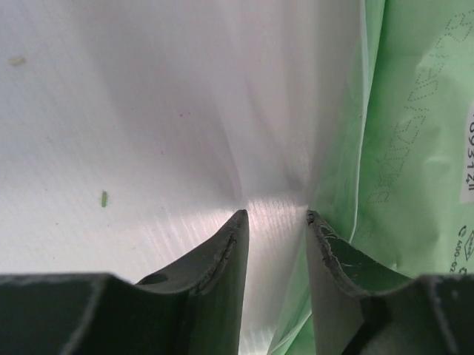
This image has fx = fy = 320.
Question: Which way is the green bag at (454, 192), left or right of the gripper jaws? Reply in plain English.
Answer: It's right for the green bag.

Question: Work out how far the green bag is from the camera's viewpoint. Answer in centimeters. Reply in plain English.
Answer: Estimated at 13.1 cm.

